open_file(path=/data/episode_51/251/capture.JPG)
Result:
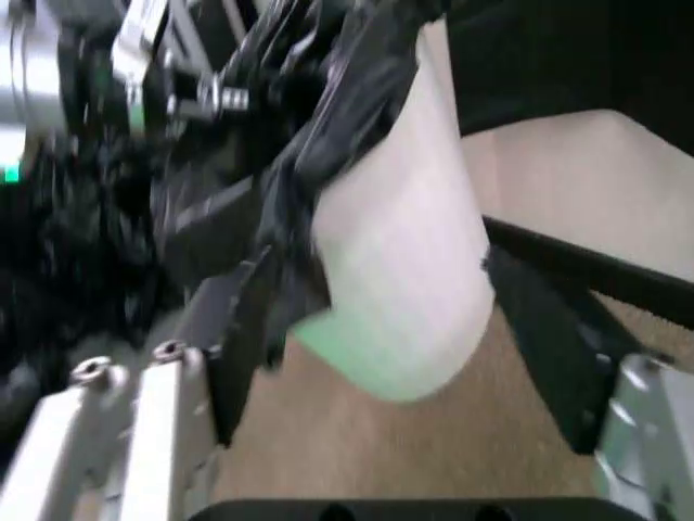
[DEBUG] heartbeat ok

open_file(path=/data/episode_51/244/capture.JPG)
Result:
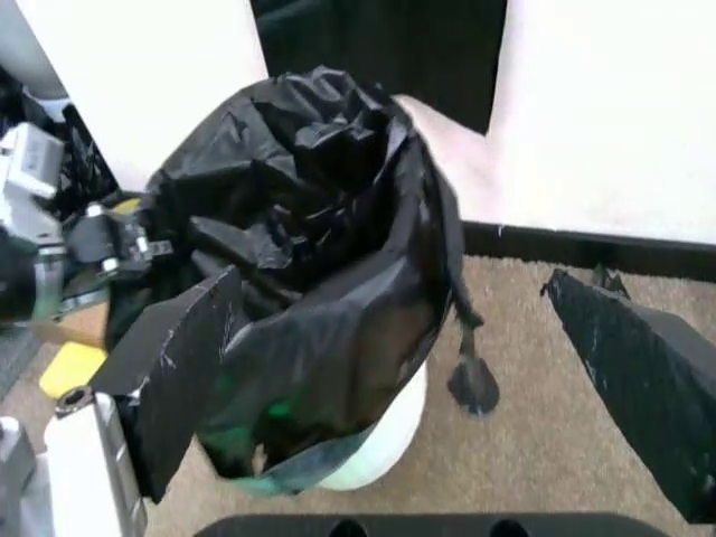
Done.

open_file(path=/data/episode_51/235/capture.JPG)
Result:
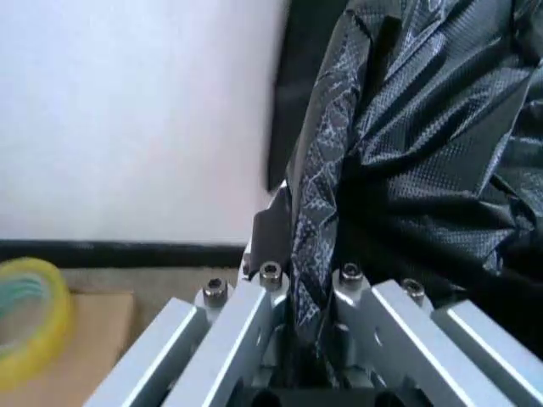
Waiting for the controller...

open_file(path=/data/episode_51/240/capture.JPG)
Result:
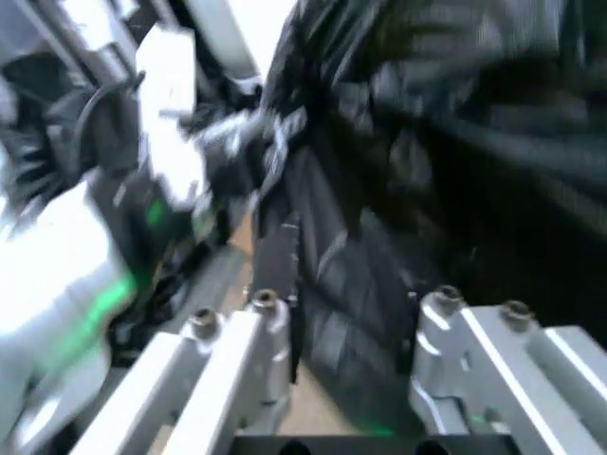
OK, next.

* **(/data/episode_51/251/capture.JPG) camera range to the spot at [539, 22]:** 15 inches
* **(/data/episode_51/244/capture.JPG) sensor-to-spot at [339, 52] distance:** 18 inches
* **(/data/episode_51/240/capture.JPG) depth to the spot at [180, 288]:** 31 inches
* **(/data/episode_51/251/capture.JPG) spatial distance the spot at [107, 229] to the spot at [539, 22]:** 35 inches
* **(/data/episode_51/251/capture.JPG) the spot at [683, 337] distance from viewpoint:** 17 inches
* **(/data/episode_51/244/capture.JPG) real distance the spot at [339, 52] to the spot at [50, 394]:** 23 inches
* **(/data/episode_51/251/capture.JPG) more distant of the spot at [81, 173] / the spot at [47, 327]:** the spot at [47, 327]
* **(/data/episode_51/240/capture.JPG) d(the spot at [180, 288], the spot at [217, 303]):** 4 inches
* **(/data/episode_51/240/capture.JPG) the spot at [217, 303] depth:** 30 inches
